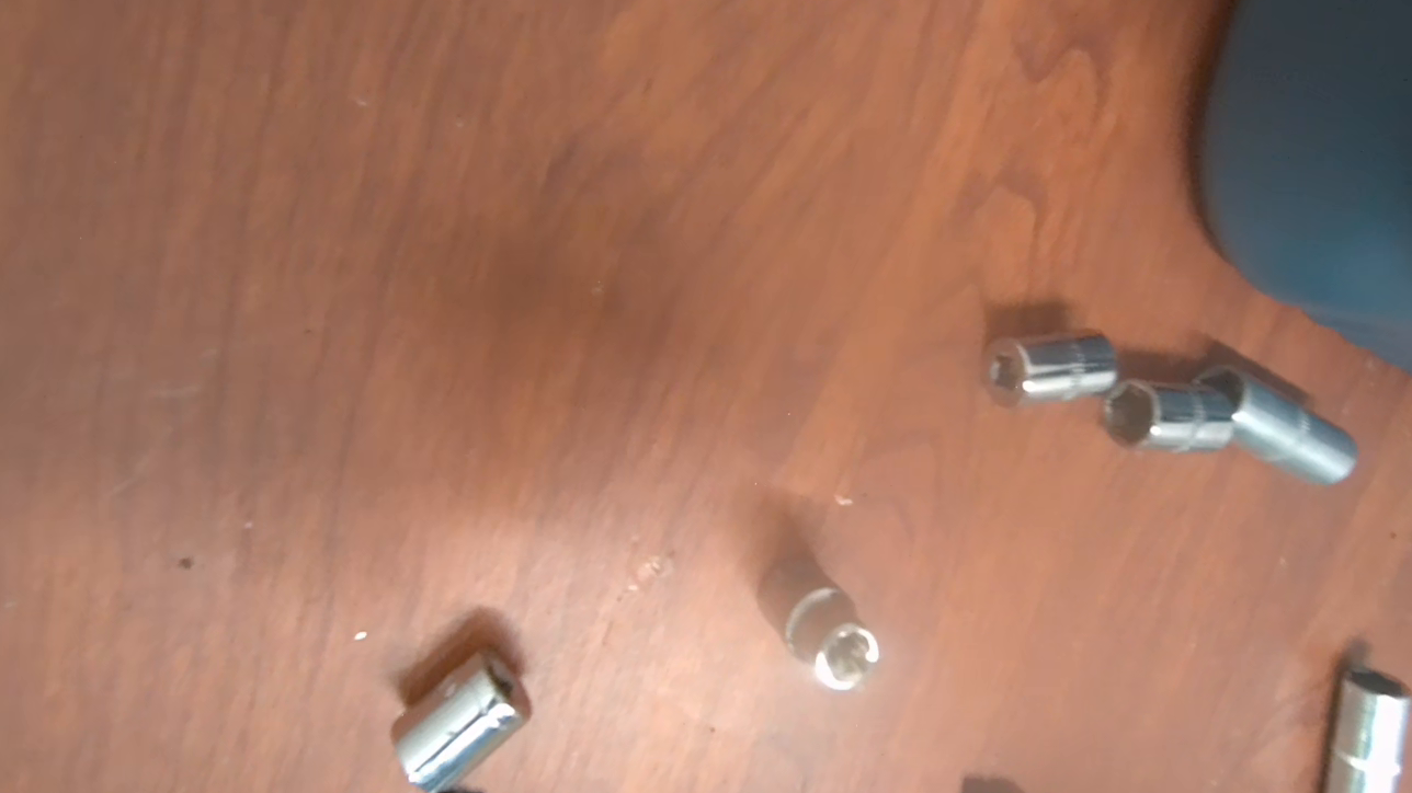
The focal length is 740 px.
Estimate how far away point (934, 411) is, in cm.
17.7
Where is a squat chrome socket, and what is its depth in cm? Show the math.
Position in the image: (1056, 368)
Opposite edges: (985, 373), (1116, 366)
Size in pixels = √((1116 - 985)² + (373 - 366)²) = 131 px
Physical size ≈ 2.9 cm
Distance from the camera = focal length · physical size / size in pixels = 740 · 2.9 / 131 = 16.4 cm
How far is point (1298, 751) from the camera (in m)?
0.240
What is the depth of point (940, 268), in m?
0.171
